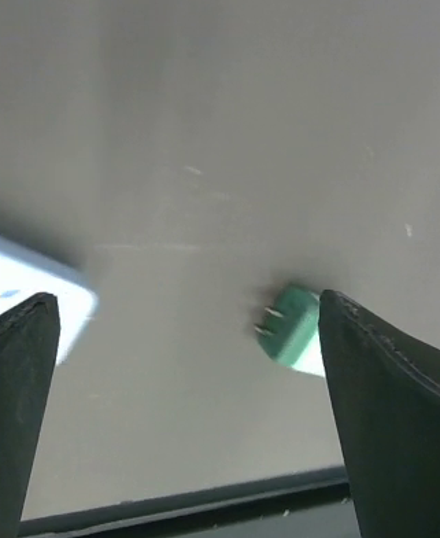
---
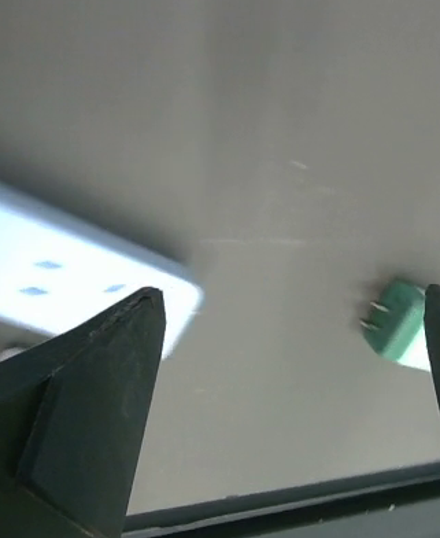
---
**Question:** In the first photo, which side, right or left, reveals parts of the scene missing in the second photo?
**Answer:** Right.

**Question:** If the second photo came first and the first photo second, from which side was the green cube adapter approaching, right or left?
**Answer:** Right.

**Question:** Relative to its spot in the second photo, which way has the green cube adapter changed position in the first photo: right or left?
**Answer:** Left.

